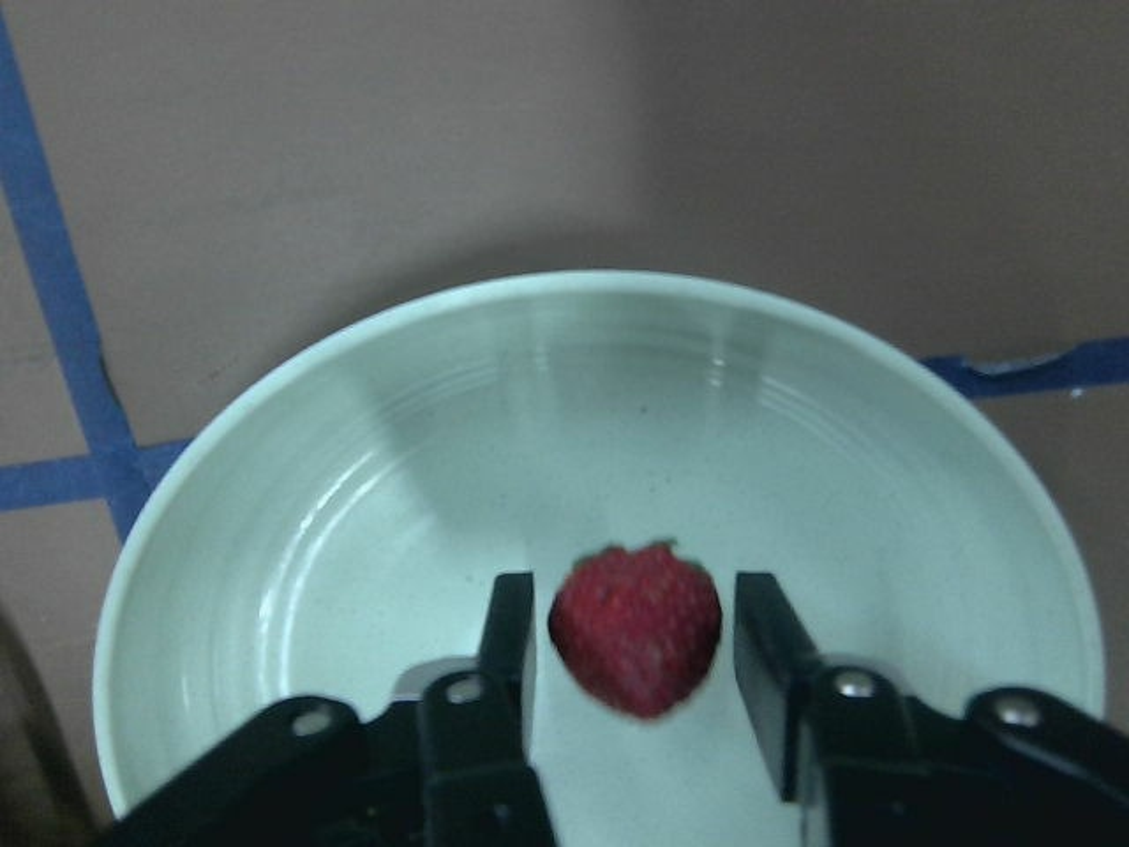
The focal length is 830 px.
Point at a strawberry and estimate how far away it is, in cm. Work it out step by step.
Pixel: (635, 627)
Edge pixels: (571, 573), (705, 676)
Size in pixels = √((705 − 571)² + (676 − 573)²) = 169 px
Physical size ≈ 3.0 cm
Distance = focal length × physical size / size in pixels = 830 × 3.0 / 169 = 14.7 cm
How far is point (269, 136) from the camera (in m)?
0.151
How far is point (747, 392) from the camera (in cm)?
15.4
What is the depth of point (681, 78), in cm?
14.9
